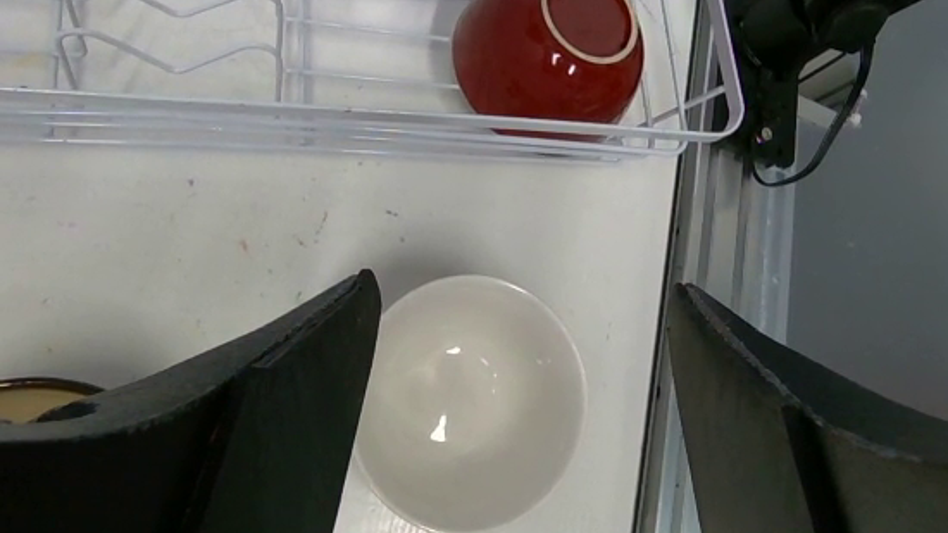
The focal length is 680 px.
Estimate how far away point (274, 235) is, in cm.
35.4
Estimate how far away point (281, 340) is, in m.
0.103
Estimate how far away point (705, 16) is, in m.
0.525
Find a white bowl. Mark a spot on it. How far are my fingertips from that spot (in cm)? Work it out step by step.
Where the fingertips would meet: pixel (522, 295), depth ≈ 14.9 cm
White bowl: pixel (476, 383), depth ≈ 37.7 cm
Forward = object depth − fingertip depth = 37.7 − 14.9 = 22.8 cm
Right of the fingertips ≈ -3.5 cm
Down from the fingertips ≈ 7.6 cm
Straight-line distance = √(forward² + right² + down²) = √(22.8² + (-3.5)² + 7.6²) = 24.3 cm
